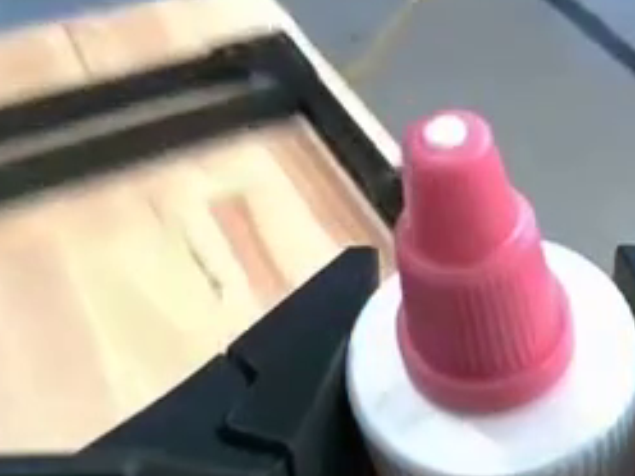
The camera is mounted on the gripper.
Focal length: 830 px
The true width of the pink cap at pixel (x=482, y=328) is 1.2cm.
